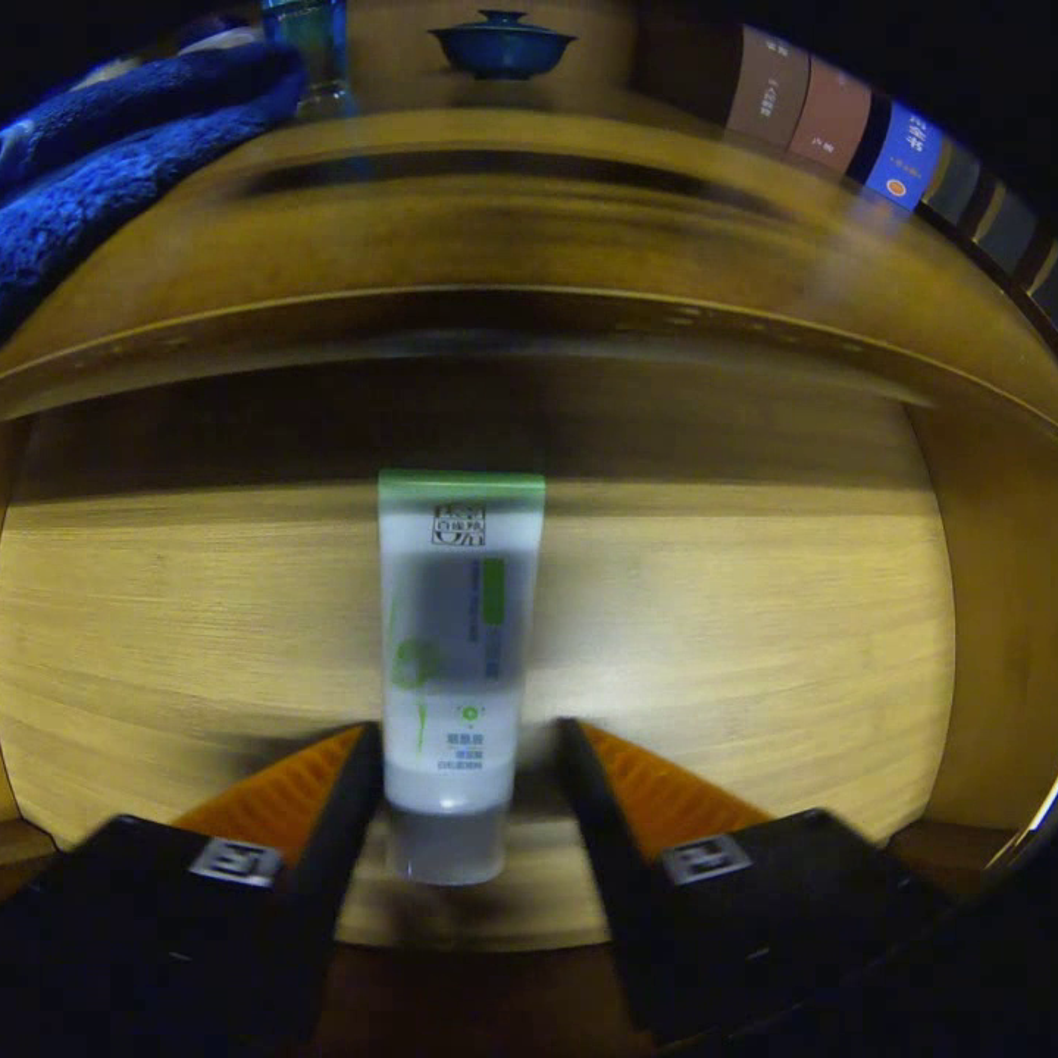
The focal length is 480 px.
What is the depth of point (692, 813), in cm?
8.2
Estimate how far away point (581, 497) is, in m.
0.165
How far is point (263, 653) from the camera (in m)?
0.155
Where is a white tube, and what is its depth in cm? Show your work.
Pixel: (457, 647)
Edge pixels: (384, 678), (523, 678)
Size in the image = 523 - 384 = 139 px
Physical size: about 3.9 cm
Distance = focal length * physical size / size in the image = 480 * 3.9 / 139 = 13.5 cm
